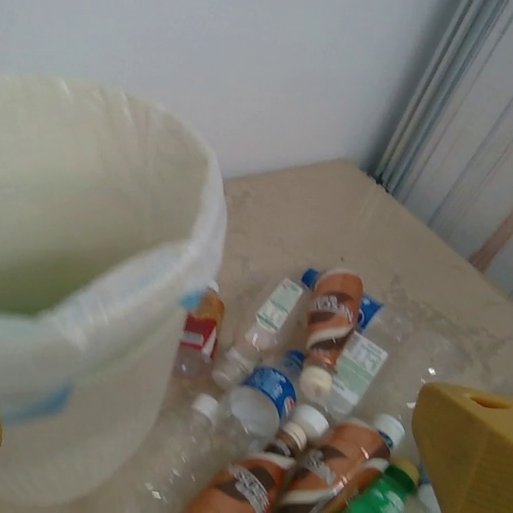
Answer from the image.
<question>does the pale plastic bag seen at (45, 214) fall within 50 cm of gripper tips
Answer yes or no.</question>
<answer>Yes</answer>
<question>Check whether the green bottle seen at (387, 496) sits less than 90 cm away from the jaw tips. Answer yes or no.</question>
<answer>Yes</answer>
<question>The white cap seen at (387, 424) within 17 cm of the fingers' ends? Answer yes or no.</question>
<answer>No</answer>
